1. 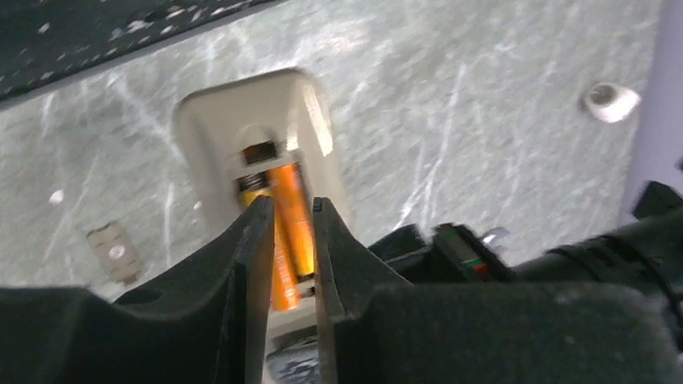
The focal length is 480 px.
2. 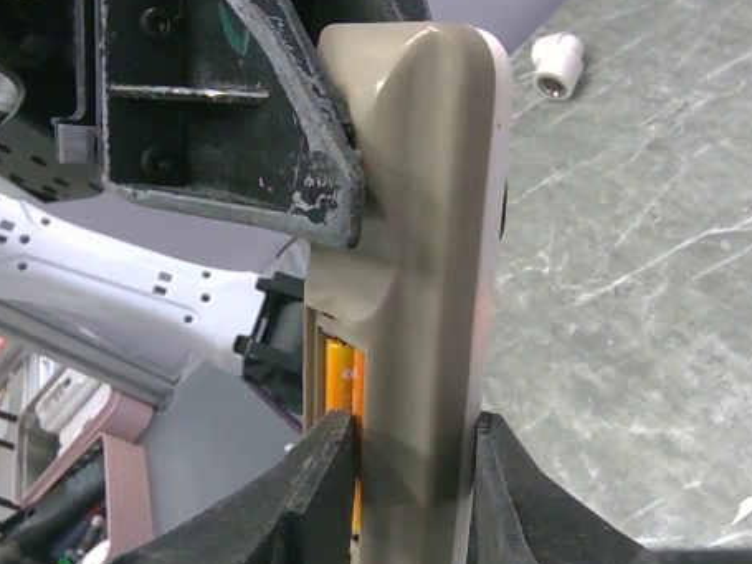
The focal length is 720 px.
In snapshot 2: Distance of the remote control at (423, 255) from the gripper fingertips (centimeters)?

My estimate: 4.1 cm.

